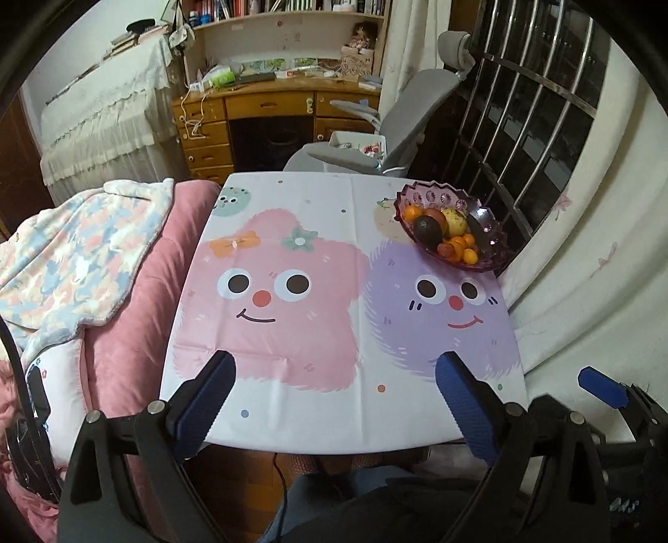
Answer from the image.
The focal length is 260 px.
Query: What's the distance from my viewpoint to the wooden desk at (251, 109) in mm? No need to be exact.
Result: 1095
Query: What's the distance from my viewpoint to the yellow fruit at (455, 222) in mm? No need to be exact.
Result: 509
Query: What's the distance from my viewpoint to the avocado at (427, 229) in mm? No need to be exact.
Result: 458
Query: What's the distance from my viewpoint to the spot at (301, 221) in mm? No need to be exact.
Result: 555
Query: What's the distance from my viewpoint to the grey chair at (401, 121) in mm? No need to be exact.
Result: 766
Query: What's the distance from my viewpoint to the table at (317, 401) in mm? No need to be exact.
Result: 356
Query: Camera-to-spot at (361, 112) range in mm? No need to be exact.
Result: 1019
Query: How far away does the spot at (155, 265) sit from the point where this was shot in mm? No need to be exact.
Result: 621
